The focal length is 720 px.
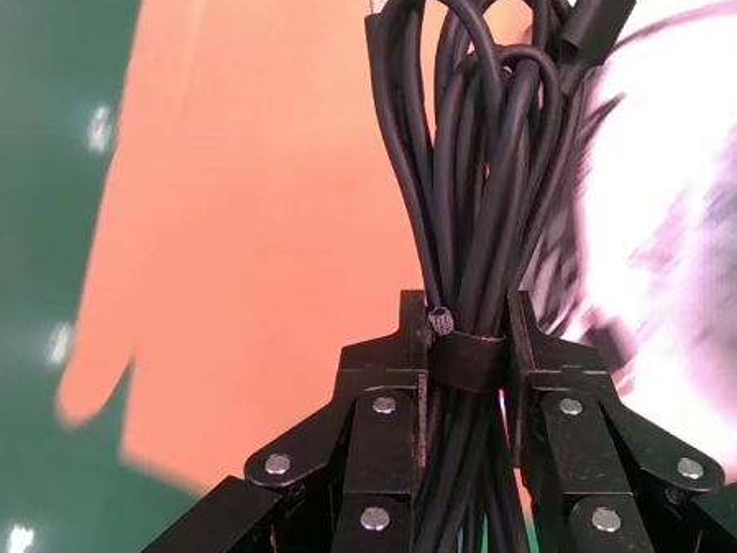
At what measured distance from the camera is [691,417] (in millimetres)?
246

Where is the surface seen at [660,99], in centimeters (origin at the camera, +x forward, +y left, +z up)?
(26.2, -11.0, 6.7)

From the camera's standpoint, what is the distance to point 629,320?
0.264m

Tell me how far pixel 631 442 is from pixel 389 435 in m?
0.039

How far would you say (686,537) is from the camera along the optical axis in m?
0.098

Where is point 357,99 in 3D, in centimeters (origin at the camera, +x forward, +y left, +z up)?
(31.9, 0.4, 7.8)

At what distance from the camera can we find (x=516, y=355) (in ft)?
0.452

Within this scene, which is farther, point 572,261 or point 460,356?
point 572,261

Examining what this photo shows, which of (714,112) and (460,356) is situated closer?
(460,356)

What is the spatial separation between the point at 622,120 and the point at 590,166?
0.83 inches

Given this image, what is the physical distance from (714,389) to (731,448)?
0.069 feet

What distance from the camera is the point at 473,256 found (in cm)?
14.8

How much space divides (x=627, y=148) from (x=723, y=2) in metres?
0.060

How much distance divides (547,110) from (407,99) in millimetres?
29

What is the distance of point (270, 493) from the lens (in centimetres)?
10.2

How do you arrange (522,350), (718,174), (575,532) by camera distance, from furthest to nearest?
(718,174), (522,350), (575,532)

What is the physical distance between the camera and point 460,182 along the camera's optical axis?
15.0 centimetres

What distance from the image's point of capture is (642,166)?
264 millimetres

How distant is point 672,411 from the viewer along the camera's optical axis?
25.1 centimetres

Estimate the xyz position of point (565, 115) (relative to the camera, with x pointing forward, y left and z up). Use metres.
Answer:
(0.150, -0.042, 0.034)

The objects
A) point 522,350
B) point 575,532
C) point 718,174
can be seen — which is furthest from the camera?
point 718,174

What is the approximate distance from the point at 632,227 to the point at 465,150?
0.465 ft

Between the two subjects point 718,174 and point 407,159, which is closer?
point 407,159
